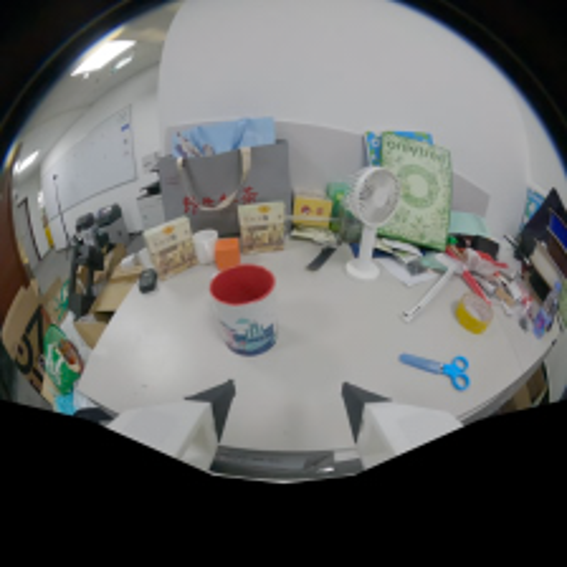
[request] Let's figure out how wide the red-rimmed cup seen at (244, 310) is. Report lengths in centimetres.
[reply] 6.8 cm
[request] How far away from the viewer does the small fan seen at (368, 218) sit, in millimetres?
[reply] 349 mm
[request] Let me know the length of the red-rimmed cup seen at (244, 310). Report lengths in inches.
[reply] 4.8 in
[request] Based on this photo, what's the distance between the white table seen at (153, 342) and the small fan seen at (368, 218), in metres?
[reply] 0.412 m
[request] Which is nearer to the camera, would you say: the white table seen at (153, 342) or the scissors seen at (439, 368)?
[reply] The scissors
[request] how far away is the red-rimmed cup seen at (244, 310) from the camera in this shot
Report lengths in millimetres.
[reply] 238 mm
